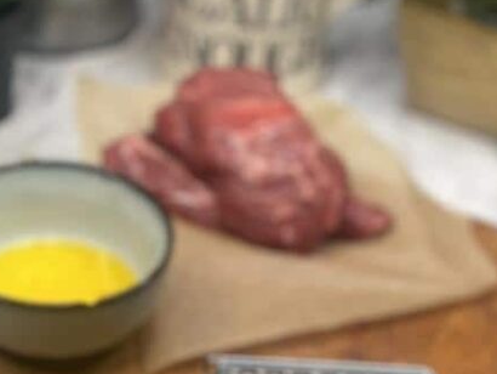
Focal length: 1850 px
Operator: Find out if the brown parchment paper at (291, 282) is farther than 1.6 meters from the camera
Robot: No.
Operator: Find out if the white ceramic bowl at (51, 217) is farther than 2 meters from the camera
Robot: No.
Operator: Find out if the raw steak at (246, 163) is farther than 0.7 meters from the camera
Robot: Yes.
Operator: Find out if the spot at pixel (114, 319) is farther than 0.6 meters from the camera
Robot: Yes.
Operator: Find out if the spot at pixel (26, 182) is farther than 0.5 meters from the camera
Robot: Yes.
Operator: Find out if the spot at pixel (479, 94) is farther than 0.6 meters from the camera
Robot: Yes.
